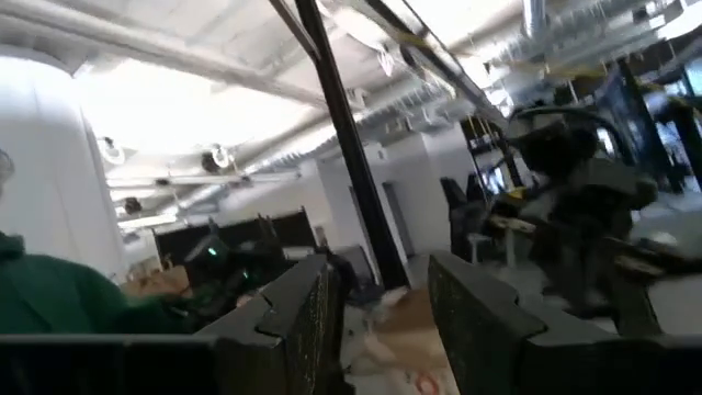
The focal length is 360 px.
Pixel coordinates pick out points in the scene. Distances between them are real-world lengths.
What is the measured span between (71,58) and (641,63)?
5708mm

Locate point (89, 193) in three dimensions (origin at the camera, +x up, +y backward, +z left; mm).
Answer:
(40, -2172, 1585)

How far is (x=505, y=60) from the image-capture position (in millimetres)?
4019

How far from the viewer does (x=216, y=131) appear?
381.2cm

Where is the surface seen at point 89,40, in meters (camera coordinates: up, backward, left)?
(0.832, -1.834, 1.340)

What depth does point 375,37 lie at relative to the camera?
131.17 inches

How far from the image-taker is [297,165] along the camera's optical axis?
511.0 centimetres

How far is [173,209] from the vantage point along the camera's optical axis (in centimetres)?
432.6

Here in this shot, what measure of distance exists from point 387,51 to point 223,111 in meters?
1.753

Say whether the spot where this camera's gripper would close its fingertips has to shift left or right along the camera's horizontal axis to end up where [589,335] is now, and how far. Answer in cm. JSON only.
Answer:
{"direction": "right", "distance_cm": 3.0}

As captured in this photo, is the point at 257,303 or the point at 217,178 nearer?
the point at 257,303

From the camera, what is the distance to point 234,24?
2.518 m

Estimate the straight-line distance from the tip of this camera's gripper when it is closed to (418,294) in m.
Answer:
0.498

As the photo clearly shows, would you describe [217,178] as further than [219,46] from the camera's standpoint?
Yes

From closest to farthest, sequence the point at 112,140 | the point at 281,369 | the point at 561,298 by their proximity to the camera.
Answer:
the point at 281,369 < the point at 561,298 < the point at 112,140

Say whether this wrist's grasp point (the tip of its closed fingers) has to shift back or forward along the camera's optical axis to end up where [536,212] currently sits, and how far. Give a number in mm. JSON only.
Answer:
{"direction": "forward", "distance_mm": 274}

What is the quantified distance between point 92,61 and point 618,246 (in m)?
2.807

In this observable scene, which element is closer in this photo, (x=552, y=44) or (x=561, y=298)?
(x=561, y=298)

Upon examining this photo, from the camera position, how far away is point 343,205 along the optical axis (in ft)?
17.180

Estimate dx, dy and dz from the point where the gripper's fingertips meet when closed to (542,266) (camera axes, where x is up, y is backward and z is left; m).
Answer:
(-0.051, -0.268, -0.197)

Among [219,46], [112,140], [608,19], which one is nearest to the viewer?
[219,46]

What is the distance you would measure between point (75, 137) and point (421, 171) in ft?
14.779

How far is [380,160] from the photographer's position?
5927 mm

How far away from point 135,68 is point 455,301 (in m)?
2.920

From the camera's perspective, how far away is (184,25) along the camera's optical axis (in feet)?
7.563

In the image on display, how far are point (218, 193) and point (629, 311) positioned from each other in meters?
4.925

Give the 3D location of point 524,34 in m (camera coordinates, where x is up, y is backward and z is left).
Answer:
(1.753, -3.744, -1.878)
